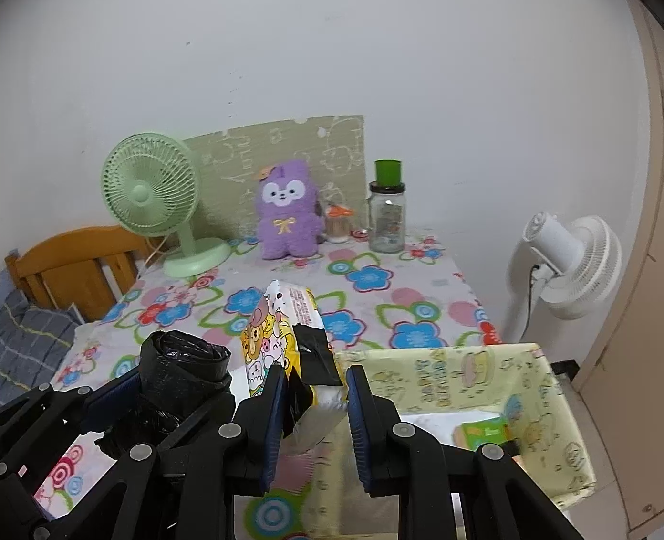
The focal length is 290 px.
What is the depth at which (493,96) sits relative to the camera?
549 millimetres

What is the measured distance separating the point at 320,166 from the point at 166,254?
1.516 feet

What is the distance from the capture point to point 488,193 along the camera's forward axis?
671mm

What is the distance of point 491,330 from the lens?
379 millimetres

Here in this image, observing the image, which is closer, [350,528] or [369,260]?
[350,528]

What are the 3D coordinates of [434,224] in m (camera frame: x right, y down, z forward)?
(0.262, -0.121, 0.719)

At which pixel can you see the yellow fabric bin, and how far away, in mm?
(437, 370), 231 mm

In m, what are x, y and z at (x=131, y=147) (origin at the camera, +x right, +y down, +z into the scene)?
(-0.353, -0.234, 0.409)

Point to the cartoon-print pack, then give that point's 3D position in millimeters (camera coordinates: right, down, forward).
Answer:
(287, 336), at (-19, 28, 121)

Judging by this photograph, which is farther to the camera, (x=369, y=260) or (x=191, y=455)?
(x=369, y=260)

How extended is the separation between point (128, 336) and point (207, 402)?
1.415ft

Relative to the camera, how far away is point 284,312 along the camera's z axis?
12.9 centimetres

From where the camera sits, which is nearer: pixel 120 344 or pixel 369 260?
pixel 120 344

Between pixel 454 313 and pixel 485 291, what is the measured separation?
1.588ft

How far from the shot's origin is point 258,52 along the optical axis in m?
0.518

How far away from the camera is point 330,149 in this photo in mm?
639

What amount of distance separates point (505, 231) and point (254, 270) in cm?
66.7

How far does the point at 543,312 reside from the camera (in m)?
0.858

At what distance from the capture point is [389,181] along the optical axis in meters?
0.539
